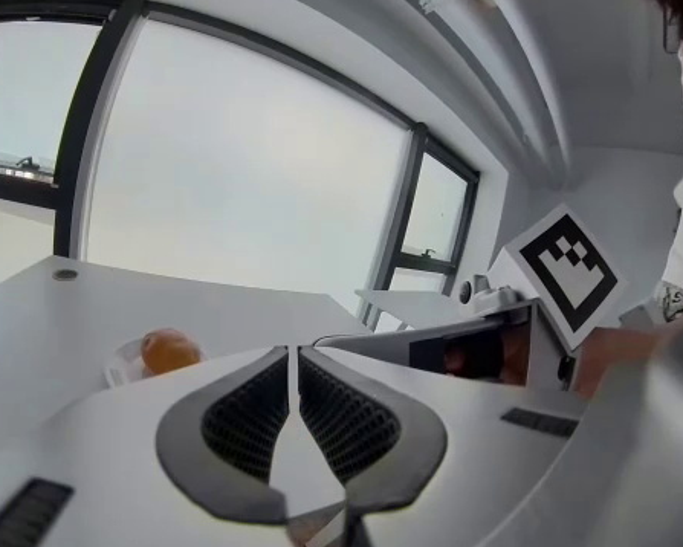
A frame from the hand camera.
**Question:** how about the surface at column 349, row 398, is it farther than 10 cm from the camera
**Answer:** Nope.

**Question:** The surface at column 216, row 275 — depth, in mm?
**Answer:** About 944 mm.

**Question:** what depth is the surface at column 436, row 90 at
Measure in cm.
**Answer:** About 90.1 cm.

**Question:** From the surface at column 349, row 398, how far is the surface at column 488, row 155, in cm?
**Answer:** About 188.2 cm.

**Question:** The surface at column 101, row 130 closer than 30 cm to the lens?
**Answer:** Nope.

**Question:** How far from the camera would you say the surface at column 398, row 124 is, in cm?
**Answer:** About 121.9 cm.

